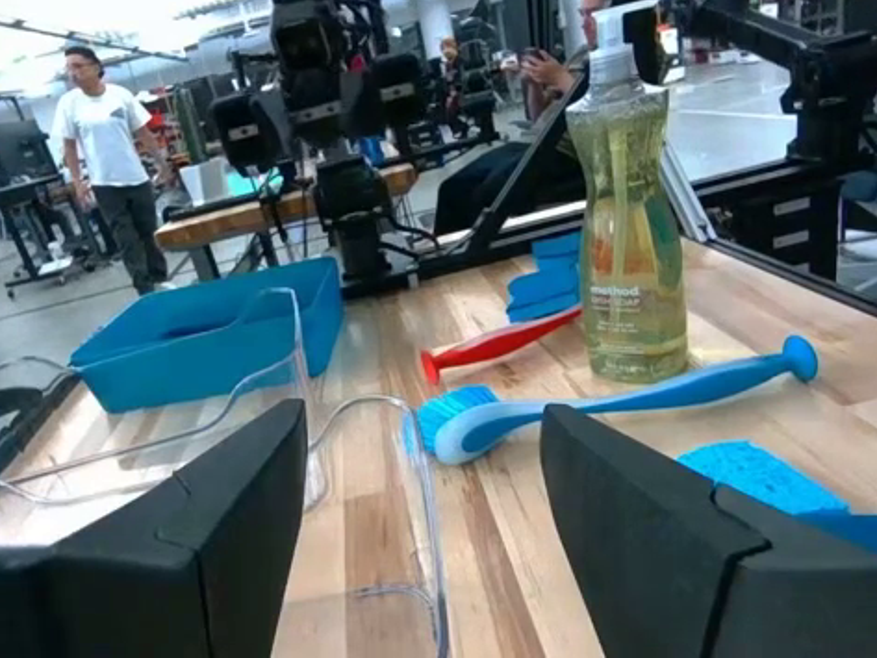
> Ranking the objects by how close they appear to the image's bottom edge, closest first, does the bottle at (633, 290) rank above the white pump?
Yes.
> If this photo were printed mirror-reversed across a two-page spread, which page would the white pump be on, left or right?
Left.
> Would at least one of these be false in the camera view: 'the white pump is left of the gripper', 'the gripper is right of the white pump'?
Yes.
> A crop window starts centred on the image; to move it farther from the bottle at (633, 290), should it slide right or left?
Left.
